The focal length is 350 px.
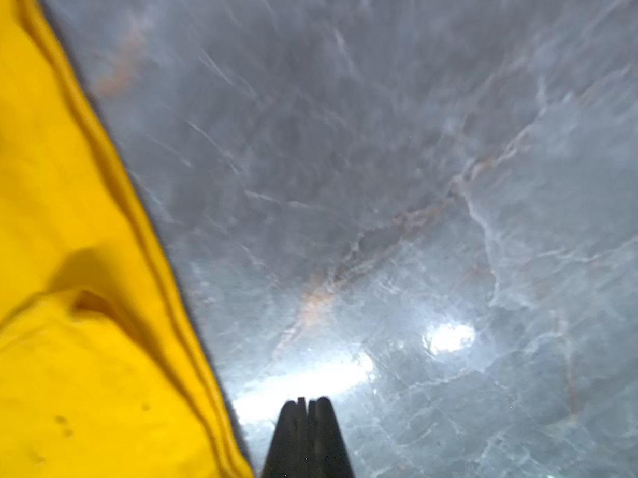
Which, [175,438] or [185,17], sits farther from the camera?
[175,438]

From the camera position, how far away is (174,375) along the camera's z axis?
0.134m

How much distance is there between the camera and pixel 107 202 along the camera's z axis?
11.9cm

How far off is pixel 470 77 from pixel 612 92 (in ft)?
0.140

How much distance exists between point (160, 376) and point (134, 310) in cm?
2.6

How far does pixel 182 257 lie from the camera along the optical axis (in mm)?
126

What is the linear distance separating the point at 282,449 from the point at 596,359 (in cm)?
11.9

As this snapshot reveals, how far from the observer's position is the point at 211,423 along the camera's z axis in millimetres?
139

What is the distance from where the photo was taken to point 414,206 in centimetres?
11.8

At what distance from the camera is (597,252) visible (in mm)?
119

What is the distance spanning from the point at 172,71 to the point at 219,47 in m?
0.017

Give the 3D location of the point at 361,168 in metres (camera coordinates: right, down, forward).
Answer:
(0.014, -0.022, 0.115)

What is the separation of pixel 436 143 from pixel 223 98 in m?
0.070

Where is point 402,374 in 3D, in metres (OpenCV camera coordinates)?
(0.031, 0.047, 0.134)

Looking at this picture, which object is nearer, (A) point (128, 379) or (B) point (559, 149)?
(B) point (559, 149)

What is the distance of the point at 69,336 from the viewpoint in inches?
5.18

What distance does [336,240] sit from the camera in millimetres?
122

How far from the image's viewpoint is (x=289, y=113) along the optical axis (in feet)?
0.366

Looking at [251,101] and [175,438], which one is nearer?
[251,101]

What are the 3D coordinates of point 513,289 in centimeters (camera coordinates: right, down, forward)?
(6.7, 1.6, 12.4)

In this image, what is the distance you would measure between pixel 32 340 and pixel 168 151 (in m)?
0.090
